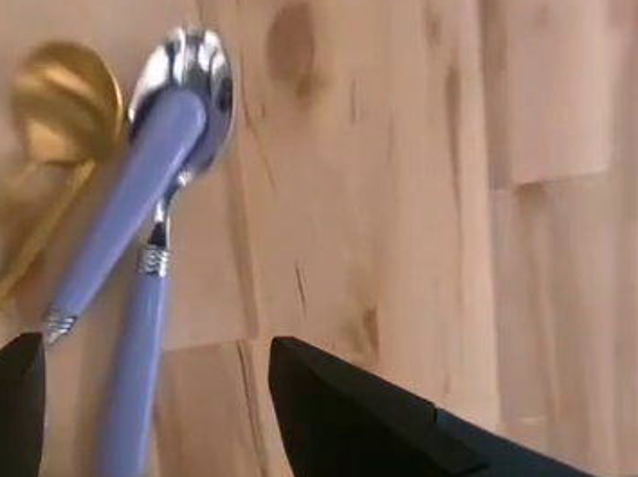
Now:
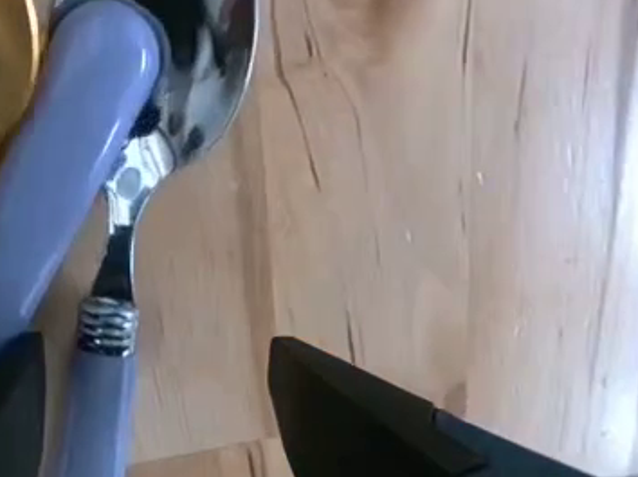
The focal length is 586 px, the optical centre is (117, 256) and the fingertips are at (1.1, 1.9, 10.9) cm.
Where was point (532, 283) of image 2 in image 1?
[412, 247]
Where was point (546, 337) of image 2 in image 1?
[427, 282]
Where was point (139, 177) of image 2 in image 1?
[178, 181]
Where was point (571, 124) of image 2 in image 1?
[423, 154]
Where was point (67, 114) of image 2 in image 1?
[154, 149]
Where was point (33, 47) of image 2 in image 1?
[118, 112]
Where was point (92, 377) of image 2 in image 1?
[145, 287]
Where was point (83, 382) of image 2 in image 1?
[139, 290]
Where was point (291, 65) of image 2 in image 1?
[254, 120]
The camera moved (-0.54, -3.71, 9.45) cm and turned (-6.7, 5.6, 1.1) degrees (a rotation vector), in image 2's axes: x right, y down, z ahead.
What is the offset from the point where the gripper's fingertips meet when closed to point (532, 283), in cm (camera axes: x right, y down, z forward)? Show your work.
Match in image 1: (412, 247)
Lens distortion: small
Without the rotation = (412, 247) rotated by (6.7, -5.6, -1.1) degrees = (345, 175)
Parallax in x = 345 - 532 = -187 px
Pixels from centre = 345 - 117 = 228 px
Depth = (focal length · move right - pixels from centre · move ahead) / parallax = (586 · (-0.54) - 228 · 9.45) / (-187) = (-316.44 - 2154.6) / (-187) = -2471.04 / (-187) = 13.2 cm
Right of the camera ≈ 9.5 cm
Down from the camera ≈ 0.6 cm
From the fingertips = (right, down, depth) - fingertips = (9.5, 0.6, 13.2) - (1.1, 1.9, 10.9) = (8.4, -1.3, 2.3) cm
Between the fingers? no
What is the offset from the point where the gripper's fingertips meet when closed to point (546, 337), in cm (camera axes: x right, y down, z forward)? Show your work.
Match in image 1: (427, 282)
Lens distortion: small
Without the rotation = (427, 282) rotated by (6.7, -5.6, -1.1) degrees = (357, 209)
Parallax in x = 357 - 546 = -189 px
Pixels from centre = 357 - 117 = 240 px
Depth = (focal length · move right - pixels from centre · move ahead) / parallax = (586 · (-0.54) - 240 · 9.45) / (-189) = (-316.44 - 2268) / (-189) = -2584.44 / (-189) = 13.7 cm
Right of the camera ≈ 10.2 cm
Down from the camera ≈ 1.9 cm
From the fingertips = (right, down, depth) - fingertips = (10.2, 1.9, 13.7) - (1.1, 1.9, 10.9) = (9.1, 0.0, 2.8) cm
Between the fingers? no
